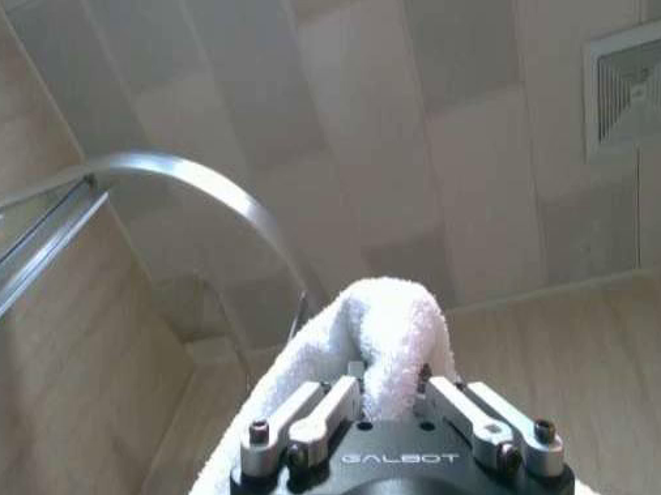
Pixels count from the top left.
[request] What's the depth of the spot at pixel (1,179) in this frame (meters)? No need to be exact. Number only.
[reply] 1.39
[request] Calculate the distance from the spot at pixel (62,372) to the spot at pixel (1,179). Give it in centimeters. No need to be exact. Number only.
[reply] 49
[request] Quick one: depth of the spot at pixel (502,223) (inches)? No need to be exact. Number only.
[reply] 56
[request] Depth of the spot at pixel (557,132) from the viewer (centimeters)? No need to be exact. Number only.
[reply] 125
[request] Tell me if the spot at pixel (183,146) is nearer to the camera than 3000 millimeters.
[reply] yep
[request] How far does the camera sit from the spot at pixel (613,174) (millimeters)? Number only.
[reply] 1268
